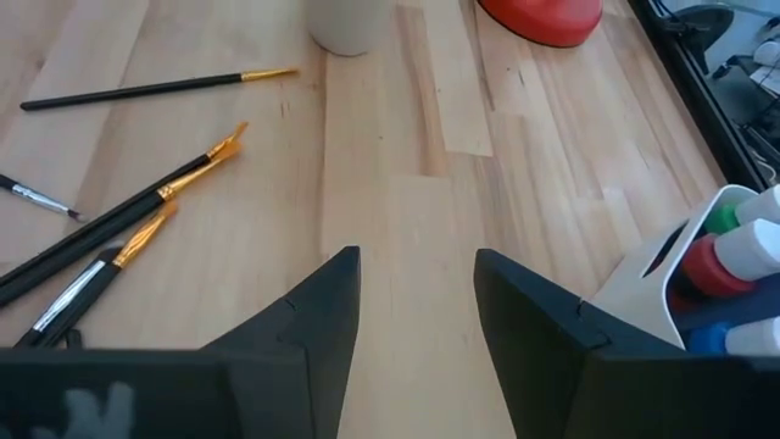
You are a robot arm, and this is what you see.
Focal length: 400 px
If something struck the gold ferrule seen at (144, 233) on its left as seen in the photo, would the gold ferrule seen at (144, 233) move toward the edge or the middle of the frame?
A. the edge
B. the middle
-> B. the middle
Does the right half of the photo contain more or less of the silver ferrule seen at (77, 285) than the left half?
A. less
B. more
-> A. less
